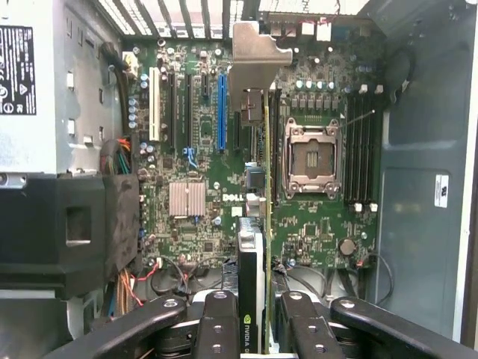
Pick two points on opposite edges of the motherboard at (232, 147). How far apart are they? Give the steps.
Actual size ~ 30.2 cm
Endpoints: (140, 147), (379, 147)
Size in pixels = 379 - 140 = 239 px
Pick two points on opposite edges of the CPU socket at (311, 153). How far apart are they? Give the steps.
Actual size ~ 8.4 cm
Endpoints: (311, 192), (312, 125)
Size in pixels = sqrt((312 - 311)**2 + (192 - 125)**2) = 67 px
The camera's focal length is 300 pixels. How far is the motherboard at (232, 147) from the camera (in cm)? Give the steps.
Distance = focal length * actual size / size in pixels = 300 * 30.2 / 239 = 37.9 cm
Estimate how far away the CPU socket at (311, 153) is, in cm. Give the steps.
Distance = focal length * actual size / size in pixels = 300 * 8.4 / 67 = 37.6 cm
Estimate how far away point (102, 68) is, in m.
0.304
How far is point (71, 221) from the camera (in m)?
0.236
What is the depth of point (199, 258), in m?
0.379
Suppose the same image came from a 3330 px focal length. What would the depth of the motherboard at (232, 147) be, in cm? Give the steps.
Distance = focal length * actual size / size in pixels = 3330 * 30.2 / 239 = 420.8 cm
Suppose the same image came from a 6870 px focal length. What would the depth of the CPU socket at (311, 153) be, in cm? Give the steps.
Distance = focal length * actual size / size in pixels = 6870 * 8.4 / 67 = 861.3 cm
